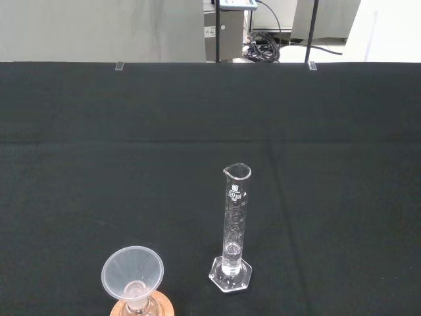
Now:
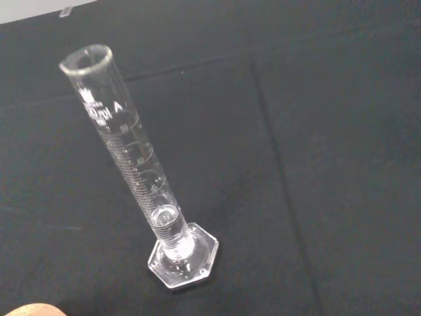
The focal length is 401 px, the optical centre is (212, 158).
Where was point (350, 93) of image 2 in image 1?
[332, 187]
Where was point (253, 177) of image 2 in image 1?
[272, 231]
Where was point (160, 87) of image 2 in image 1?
[204, 152]
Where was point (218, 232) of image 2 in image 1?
[250, 262]
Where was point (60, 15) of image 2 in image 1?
[115, 68]
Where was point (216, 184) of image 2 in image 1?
[248, 231]
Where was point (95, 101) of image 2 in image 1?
[237, 191]
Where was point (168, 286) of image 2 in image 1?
[223, 291]
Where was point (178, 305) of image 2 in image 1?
[229, 302]
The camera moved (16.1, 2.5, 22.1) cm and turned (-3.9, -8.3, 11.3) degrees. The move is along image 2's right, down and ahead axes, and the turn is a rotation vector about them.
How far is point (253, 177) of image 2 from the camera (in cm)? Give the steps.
Match in image 1: (272, 231)
Lens distortion: small
With the camera's turn undone = (272, 231) rotated by (3.9, 8.3, -11.3) degrees = (343, 186)
Shift in x = 343 - 253 = 90 px
Pixels from centre = 343 - 212 = 131 px
Depth = (focal length * move right - pixels from centre * move ahead) / shift = (401 * 16.1 - 131 * 22.1) / 90 = (6456.1 - 2895.1) / 90 = 3561 / 90 = 39.6 cm
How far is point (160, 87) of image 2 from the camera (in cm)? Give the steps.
Match in image 1: (204, 152)
Lens distortion: small
With the camera's turn undone = (204, 152) rotated by (3.9, 8.3, -11.3) degrees = (258, 121)
Shift in x = 258 - 160 = 98 px
Pixels from centre = 258 - 212 = 46 px
Depth = (focal length * move right - pixels from centre * move ahead) / shift = (401 * 16.1 - 46 * 22.1) / 98 = (6456.1 - 1016.6) / 98 = 5439.5 / 98 = 55.5 cm
